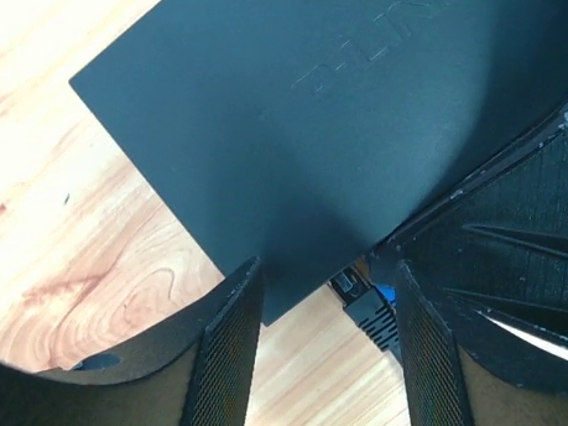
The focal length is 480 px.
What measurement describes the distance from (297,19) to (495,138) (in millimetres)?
69

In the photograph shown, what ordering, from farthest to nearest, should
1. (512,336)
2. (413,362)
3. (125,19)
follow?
(125,19) → (413,362) → (512,336)

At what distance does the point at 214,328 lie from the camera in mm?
91

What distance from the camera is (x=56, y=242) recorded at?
0.620 ft

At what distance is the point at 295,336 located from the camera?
18.3 centimetres

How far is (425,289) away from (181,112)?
0.09 metres

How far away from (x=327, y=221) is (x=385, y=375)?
7.1 centimetres

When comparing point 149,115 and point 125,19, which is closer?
point 149,115

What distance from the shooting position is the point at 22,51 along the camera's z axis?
0.594ft

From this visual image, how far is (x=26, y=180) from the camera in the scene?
0.19 meters

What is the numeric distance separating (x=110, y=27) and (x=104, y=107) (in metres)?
0.04

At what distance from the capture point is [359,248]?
0.489 ft

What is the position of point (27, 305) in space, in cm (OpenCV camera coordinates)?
(-9.7, 3.5, 19.4)

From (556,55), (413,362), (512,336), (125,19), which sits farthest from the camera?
(125,19)

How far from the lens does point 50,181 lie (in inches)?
7.33

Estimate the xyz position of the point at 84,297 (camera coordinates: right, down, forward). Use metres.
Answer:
(-0.075, 0.032, 0.191)

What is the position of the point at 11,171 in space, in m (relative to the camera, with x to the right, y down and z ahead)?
(-0.100, -0.015, 0.187)

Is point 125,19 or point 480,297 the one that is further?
point 125,19

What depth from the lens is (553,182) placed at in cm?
11.7

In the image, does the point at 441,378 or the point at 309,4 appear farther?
the point at 309,4

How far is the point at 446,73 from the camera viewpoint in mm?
139

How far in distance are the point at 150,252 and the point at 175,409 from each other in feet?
0.40

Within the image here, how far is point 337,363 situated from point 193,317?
0.328 feet
